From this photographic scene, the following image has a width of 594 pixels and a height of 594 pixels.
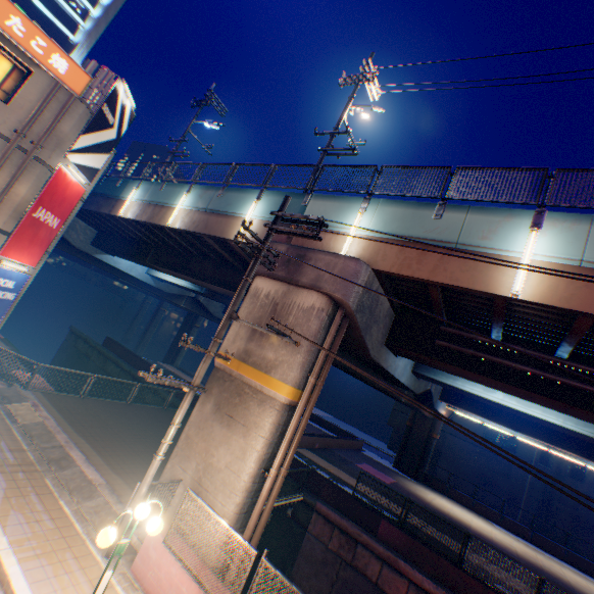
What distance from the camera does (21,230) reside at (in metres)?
13.3

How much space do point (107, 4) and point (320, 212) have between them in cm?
4306

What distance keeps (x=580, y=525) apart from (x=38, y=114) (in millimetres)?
54285

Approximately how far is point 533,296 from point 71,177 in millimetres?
17850

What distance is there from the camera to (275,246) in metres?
11.3

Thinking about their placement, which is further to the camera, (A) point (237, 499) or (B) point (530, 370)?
(B) point (530, 370)

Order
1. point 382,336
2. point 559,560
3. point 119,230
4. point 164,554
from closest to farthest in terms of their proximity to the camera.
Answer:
point 164,554 < point 382,336 < point 119,230 < point 559,560

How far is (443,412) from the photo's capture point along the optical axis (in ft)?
98.6

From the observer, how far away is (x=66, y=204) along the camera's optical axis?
15212 mm

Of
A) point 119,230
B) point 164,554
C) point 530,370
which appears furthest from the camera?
point 119,230

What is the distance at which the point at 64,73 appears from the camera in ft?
41.3

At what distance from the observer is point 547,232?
806cm

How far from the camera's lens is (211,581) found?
22.6 feet

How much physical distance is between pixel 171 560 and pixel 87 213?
23.6m

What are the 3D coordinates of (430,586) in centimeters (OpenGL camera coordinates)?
(526, -1135, -1287)

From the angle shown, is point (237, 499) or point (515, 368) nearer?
point (237, 499)

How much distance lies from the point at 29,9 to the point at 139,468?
43322mm

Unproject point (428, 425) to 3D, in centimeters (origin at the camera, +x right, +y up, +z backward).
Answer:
(1381, -1337, -3405)

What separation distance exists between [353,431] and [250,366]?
154 ft

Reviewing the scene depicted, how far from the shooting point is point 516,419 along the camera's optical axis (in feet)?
75.0

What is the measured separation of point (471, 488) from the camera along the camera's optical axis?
39.3 m

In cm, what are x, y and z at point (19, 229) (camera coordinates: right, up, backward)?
(-1091, 270, -1321)

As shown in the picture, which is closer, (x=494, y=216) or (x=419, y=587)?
(x=494, y=216)
